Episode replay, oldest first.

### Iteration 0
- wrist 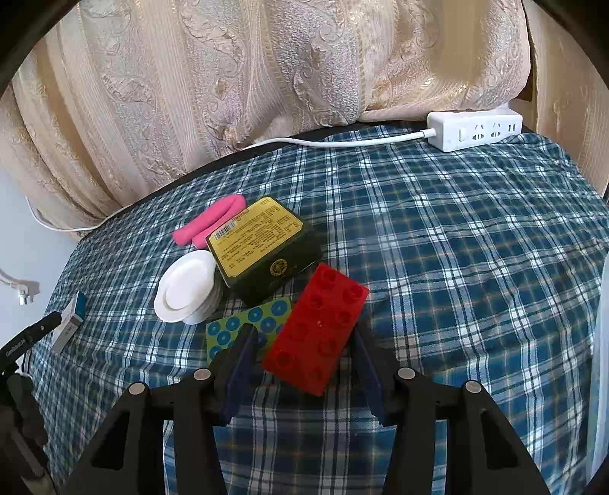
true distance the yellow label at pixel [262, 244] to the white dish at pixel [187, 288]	70mm

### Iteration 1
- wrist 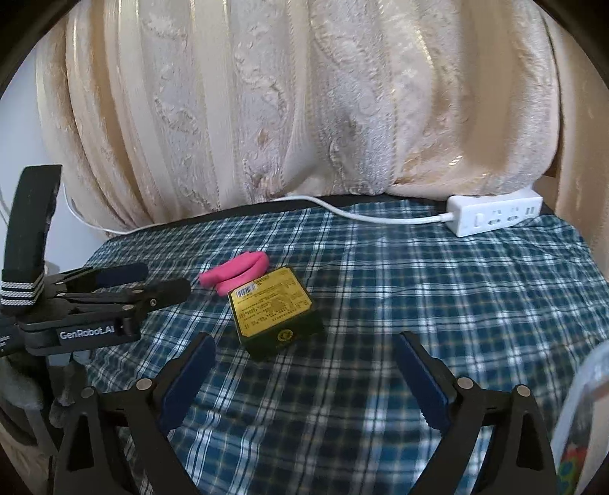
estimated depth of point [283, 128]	302mm
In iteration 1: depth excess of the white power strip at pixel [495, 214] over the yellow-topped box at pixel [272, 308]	39mm

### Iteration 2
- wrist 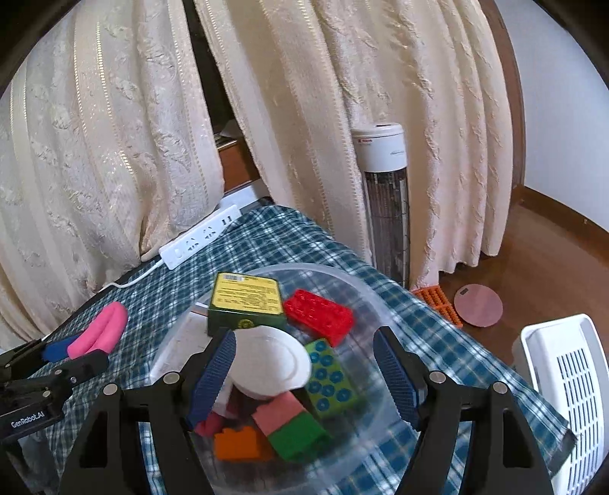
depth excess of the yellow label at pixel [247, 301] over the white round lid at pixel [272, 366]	39mm
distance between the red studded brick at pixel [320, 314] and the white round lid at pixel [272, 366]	62mm
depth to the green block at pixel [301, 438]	111mm
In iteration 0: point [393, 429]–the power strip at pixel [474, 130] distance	310mm
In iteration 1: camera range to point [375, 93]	194mm
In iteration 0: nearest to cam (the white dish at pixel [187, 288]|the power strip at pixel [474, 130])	the white dish
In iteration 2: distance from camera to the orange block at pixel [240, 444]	114mm
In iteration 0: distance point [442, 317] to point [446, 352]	21mm
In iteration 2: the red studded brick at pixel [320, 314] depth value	196mm
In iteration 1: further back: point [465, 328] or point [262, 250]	point [262, 250]
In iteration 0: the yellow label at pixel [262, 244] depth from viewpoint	149mm
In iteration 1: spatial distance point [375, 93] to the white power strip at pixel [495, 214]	205mm
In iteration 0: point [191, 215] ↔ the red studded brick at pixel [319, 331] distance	243mm
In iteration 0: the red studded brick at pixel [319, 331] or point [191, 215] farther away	point [191, 215]
